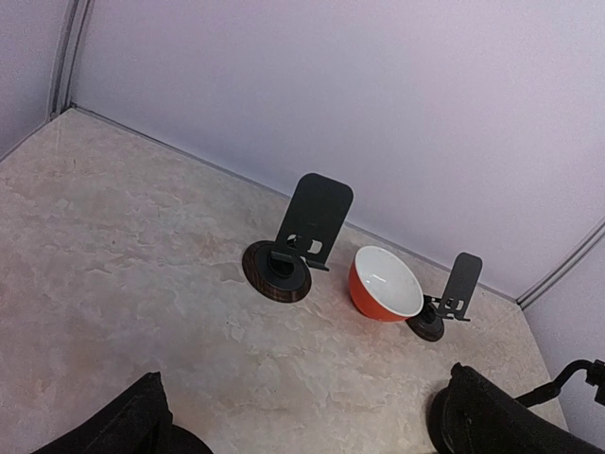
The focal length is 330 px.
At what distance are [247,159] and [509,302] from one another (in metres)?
0.686

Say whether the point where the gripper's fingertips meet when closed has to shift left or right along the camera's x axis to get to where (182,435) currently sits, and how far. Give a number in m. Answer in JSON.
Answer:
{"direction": "left", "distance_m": 0.089}

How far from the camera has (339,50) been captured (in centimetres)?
42.7

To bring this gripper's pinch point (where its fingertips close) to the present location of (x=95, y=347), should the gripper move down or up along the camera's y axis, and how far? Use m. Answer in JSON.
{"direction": "down", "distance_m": 0.051}

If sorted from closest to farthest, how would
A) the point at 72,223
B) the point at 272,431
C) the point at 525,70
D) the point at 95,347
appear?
the point at 95,347
the point at 272,431
the point at 72,223
the point at 525,70

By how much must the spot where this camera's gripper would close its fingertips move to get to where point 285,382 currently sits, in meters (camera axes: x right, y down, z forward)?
(-0.018, 0.102, 0.211)

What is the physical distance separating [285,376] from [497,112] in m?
0.513

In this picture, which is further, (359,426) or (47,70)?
(47,70)

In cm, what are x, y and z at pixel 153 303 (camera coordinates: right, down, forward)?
(-14.4, 7.3, 29.4)

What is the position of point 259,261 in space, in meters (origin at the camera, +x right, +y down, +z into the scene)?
(-0.051, 0.040, 0.392)

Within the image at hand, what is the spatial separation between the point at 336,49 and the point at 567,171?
53.8cm

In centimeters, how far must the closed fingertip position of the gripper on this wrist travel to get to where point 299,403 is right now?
23.2

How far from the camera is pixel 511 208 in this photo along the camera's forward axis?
1.983 feet

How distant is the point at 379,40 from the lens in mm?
414

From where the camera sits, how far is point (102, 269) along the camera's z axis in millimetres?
287

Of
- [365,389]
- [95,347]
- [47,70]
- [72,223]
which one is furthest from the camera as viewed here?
[47,70]

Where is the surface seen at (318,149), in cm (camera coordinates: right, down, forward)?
(2.4, -12.6, 53.2)

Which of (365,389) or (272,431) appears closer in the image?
(272,431)

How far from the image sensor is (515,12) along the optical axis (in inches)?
14.26

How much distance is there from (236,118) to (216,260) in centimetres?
24.2

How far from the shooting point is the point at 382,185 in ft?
1.892

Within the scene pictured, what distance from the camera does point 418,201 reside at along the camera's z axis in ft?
1.962

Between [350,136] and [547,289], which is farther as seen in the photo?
[547,289]

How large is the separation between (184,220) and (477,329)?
0.530 metres

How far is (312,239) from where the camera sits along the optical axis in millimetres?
364

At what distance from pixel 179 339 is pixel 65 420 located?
0.131 metres

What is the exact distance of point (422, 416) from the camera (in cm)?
34.6
